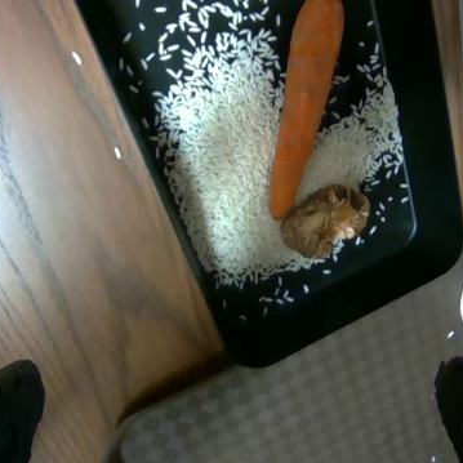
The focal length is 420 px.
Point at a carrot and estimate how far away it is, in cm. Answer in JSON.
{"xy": [320, 21], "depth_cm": 23.4}
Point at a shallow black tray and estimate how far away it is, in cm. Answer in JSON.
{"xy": [400, 259], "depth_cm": 32.8}
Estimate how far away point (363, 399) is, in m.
0.366
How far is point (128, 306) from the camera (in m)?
0.279
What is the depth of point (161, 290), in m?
0.283
